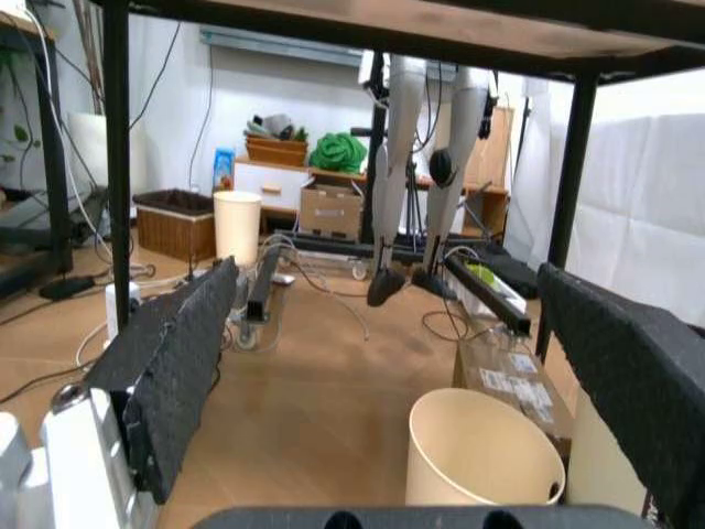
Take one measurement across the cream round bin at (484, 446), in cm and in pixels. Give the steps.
Real span ≈ 22.9 cm
Edges: (409, 445), (555, 448)
Apparent span = √((555 − 409)² + (448 − 445)²) = 146 px
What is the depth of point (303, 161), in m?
2.333
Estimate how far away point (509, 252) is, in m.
2.466
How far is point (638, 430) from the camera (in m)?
0.085
